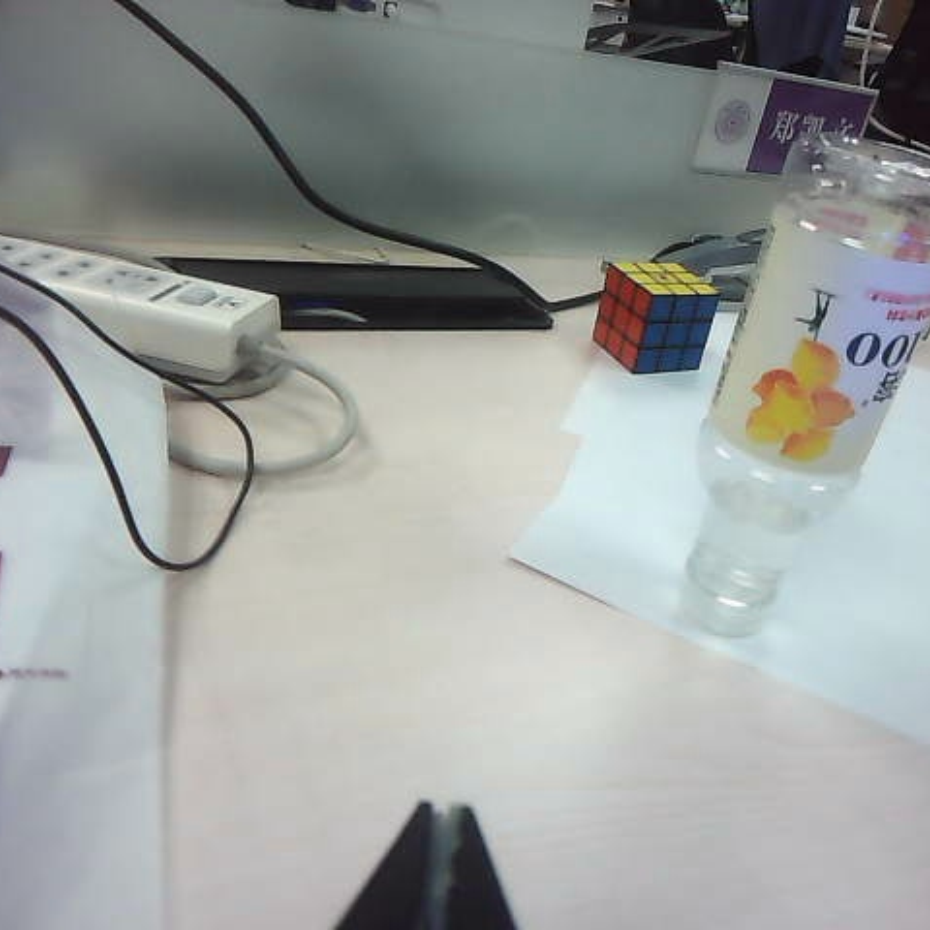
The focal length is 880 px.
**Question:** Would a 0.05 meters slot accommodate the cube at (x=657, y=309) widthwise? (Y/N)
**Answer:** N.

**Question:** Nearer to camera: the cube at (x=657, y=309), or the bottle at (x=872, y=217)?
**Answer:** The bottle.

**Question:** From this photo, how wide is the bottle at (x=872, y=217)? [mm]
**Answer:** 58 millimeters.

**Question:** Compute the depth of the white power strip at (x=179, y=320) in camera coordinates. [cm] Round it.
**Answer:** 45 centimeters.

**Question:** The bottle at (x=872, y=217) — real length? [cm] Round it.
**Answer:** 20 centimeters.

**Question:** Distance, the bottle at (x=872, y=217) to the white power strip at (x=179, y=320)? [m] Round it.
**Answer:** 0.33 meters.

